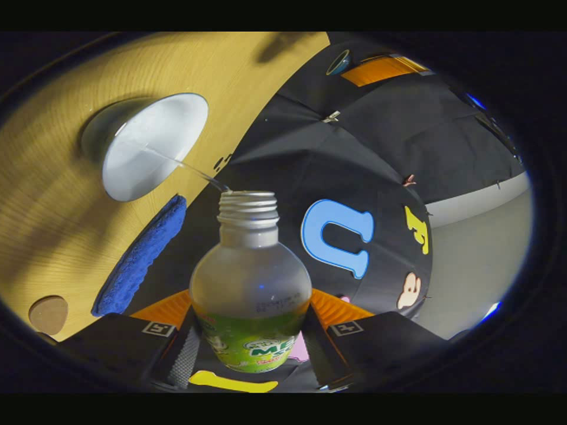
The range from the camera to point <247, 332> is 71mm.
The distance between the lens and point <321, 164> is 652mm.
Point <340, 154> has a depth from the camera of 647mm.
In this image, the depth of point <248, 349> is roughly 74mm.
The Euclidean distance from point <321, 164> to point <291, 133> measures 182mm.
